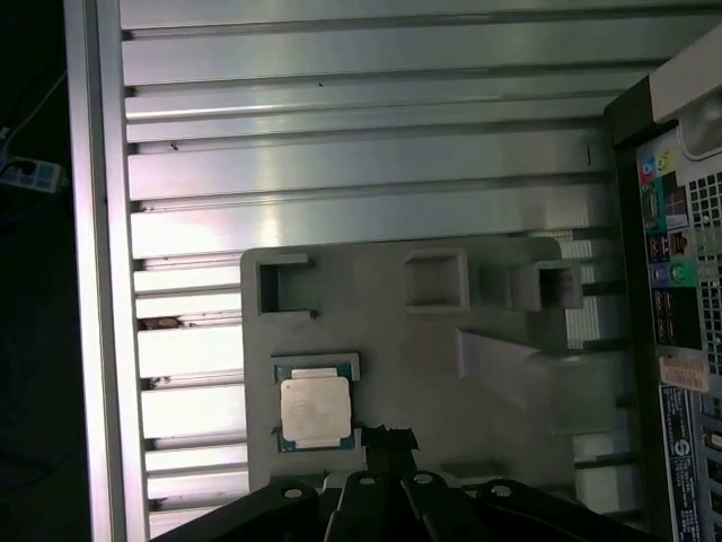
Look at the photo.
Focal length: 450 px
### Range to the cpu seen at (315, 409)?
27.9cm.

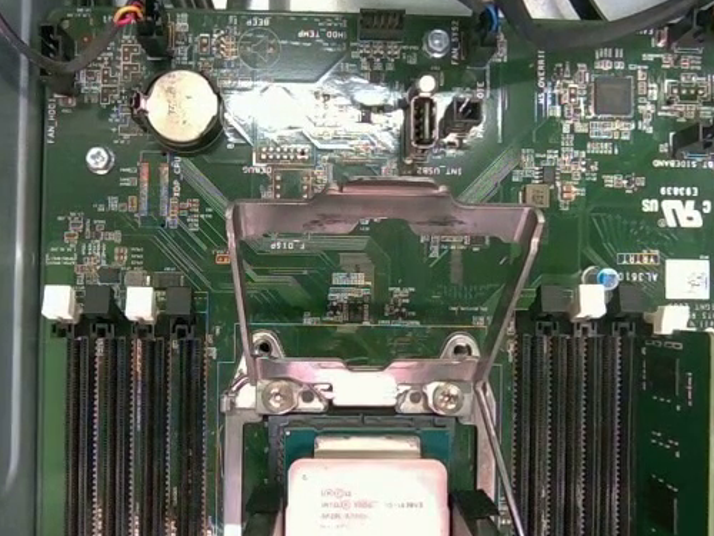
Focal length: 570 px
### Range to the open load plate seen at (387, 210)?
16.4cm.

